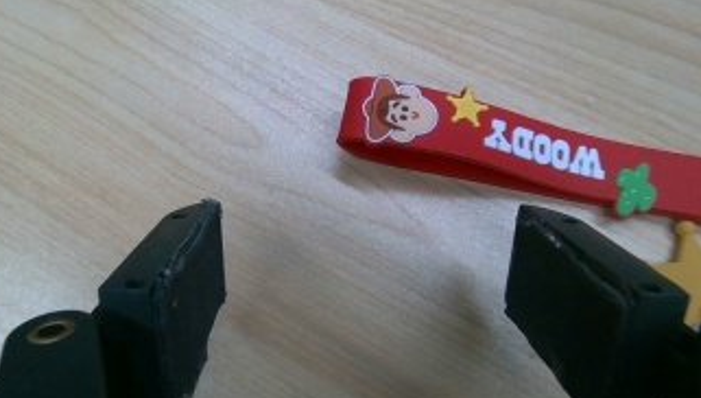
Pixel column 354, row 165 and the red Woody keychain strap @ column 555, row 156 are five centimetres apart.
Measured from the camera, the red Woody keychain strap @ column 555, row 156 is twelve centimetres away.
The picture puts pixel column 575, row 7 at a depth of fifteen centimetres.
The estimated depth of pixel column 354, row 165 from the camera is twelve centimetres.
The direct distance between pixel column 579, row 383 and pixel column 153, row 127 works out to eleven centimetres.
A string stretched from pixel column 125, row 364 to pixel column 575, row 7 would measure fifteen centimetres.
